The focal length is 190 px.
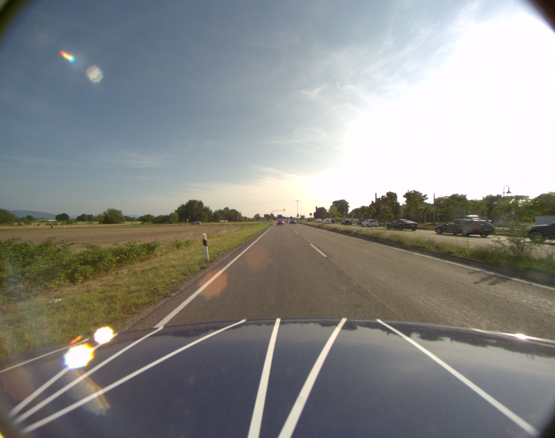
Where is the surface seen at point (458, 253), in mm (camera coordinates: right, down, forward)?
(6474, 1171, 6992)

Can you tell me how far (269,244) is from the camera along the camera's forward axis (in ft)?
42.4

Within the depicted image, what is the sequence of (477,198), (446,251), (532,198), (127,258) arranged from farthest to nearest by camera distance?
(477,198)
(532,198)
(127,258)
(446,251)

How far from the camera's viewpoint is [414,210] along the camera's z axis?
33769 millimetres

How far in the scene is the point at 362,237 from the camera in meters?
13.9

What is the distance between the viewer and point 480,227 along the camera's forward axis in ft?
51.5

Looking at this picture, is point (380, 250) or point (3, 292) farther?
point (380, 250)

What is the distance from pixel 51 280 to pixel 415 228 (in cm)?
2942

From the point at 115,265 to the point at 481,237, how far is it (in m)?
25.5

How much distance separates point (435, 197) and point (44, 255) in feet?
253

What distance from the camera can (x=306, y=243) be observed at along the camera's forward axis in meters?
12.7

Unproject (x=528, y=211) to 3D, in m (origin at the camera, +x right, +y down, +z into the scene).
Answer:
(69.50, -2.63, 54.11)

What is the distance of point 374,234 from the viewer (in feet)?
41.1

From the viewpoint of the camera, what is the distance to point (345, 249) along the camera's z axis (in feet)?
32.9

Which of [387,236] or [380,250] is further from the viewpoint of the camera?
[387,236]

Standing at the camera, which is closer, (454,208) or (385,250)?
(385,250)

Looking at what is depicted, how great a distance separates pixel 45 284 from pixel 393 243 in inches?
531

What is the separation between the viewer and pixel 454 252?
7.11 meters

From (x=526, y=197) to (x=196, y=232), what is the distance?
285ft

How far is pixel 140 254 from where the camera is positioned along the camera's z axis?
340 inches

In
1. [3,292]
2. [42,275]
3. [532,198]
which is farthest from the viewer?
[532,198]

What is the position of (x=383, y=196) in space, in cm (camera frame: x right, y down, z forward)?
(2710, -646, 5043)

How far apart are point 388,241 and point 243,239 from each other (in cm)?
1013
